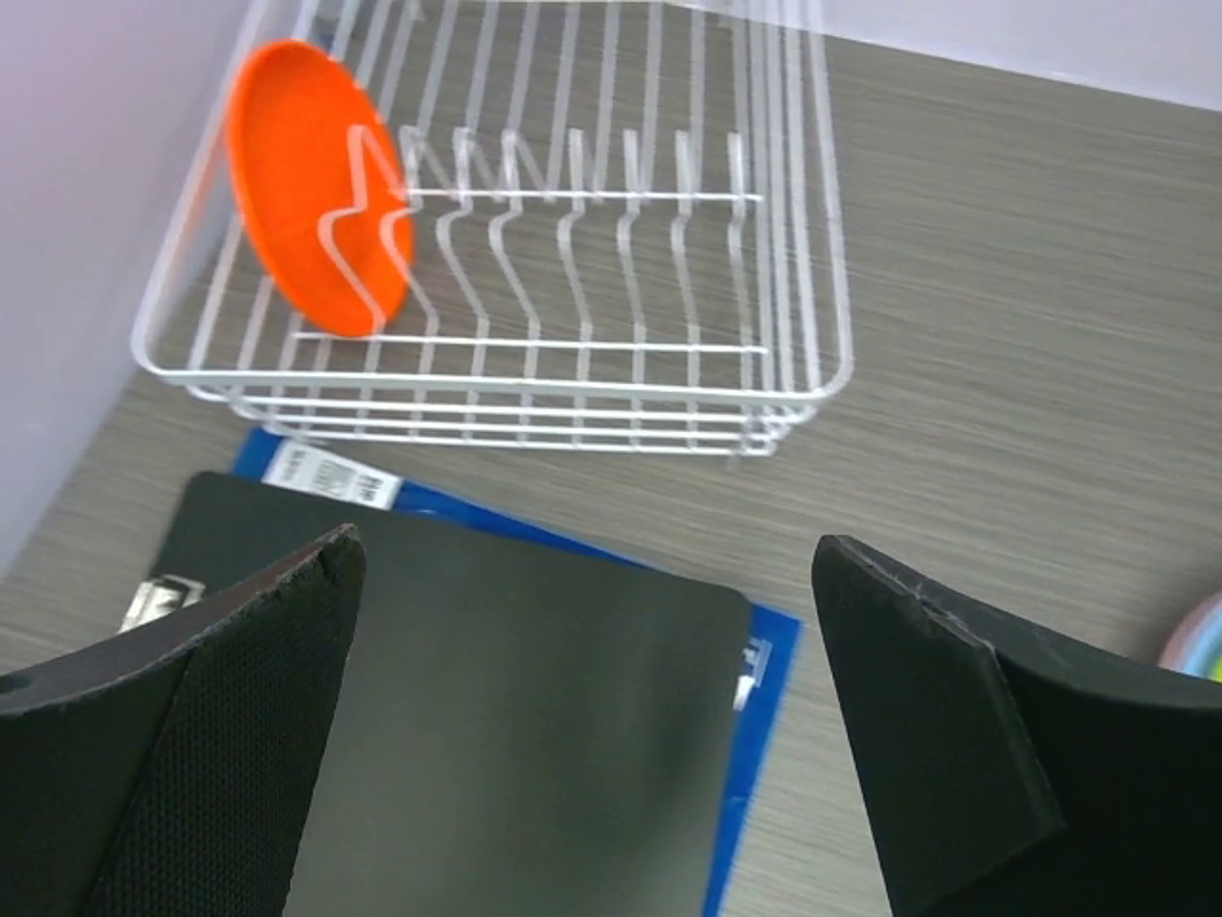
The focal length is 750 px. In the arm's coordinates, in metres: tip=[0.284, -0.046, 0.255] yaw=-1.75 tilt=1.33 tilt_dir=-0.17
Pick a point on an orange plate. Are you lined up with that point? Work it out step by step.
Orange plate: at (294, 104)
Where the gripper would land if lowered straight down: (603, 712)
Error right in the picture ≈ -0.158 m
Error up in the picture ≈ 0.283 m
Picture right, in the arm's axes = (cos(yaw), sin(yaw)) = (cos(-1.75), sin(-1.75)) = (-0.178, -0.984)
Picture up, in the arm's axes = (-sin(yaw), cos(yaw)) = (0.984, -0.178)
Move = error right × picture right + error up × picture up = -0.158 × (-0.178, -0.984) + 0.283 × (0.984, -0.178) = (0.307, 0.105) m
New position = tip + move = (0.284, -0.046) + (0.307, 0.105) = (0.591, 0.059) m
Length of the move = √(0.307² + 0.105²) = 0.324 m
Lined up (within 0.02 m)? 0.324 ≥ 0.02, so no
